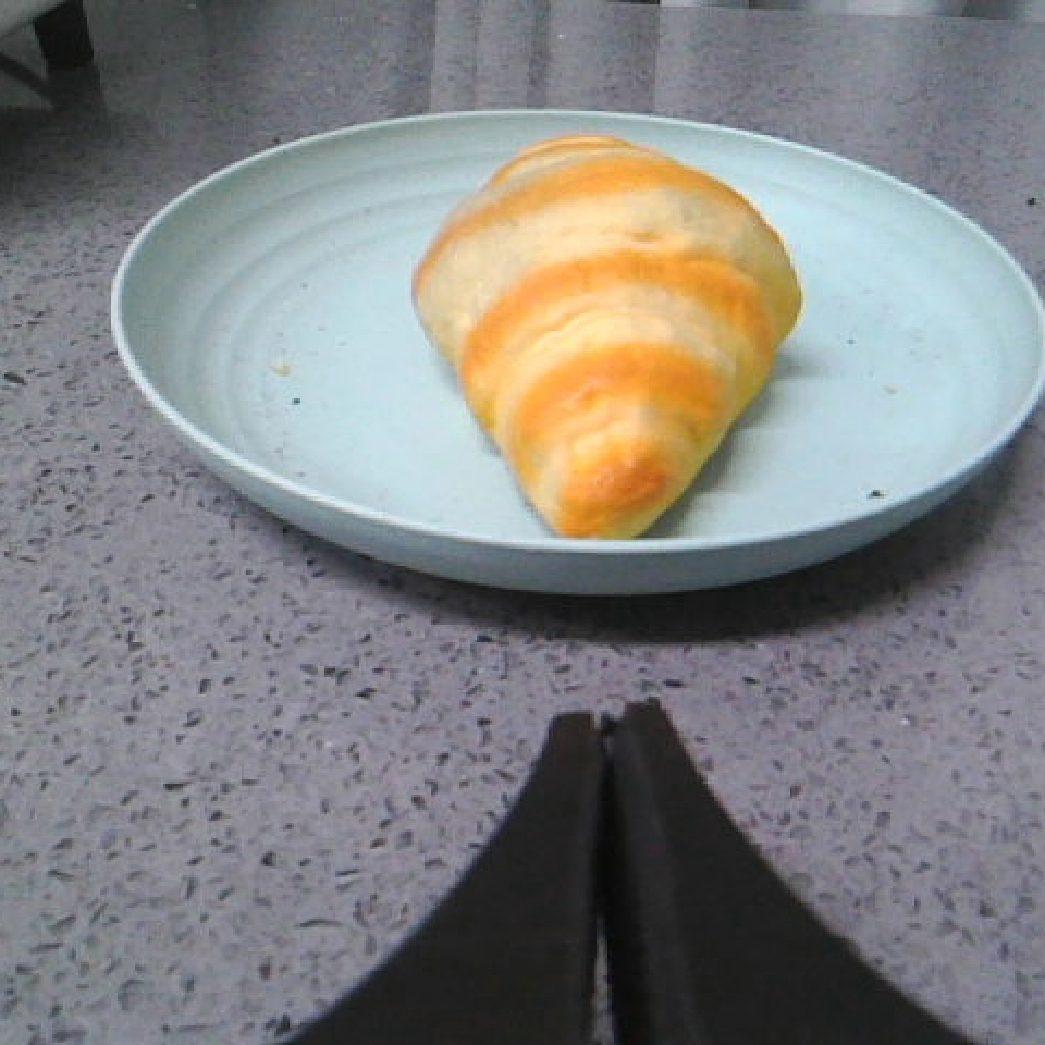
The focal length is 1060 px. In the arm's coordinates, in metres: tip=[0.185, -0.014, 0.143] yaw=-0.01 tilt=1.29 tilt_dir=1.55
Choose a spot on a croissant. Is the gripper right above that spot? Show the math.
Croissant: pixel (610, 327)
Spot straight below the gripper: (626, 982)
Offset right in the image ≈ 0.000 m
Offset up in the image ≈ 0.106 m
Image right, in the arm's axes = (cos(yaw), sin(yaw)) = (cos(-0.01), sin(-0.01)) = (1.000, -0.010)
Image up, in the arm's axes = (-sin(yaw), cos(yaw)) = (0.010, 1.000)
Move = offset right × image right + offset up × image up = 0.000 × (1.000, -0.010) + 0.106 × (0.010, 1.000) = (0.001, 0.106) m
Goal = tip + move = (0.185, -0.014) + (0.001, 0.106) = (0.186, 0.092) m
Length of the move = √(0.001² + 0.106²) = 0.106 m
Lined up (within 0.02 m)? 0.106 ≥ 0.02, so no
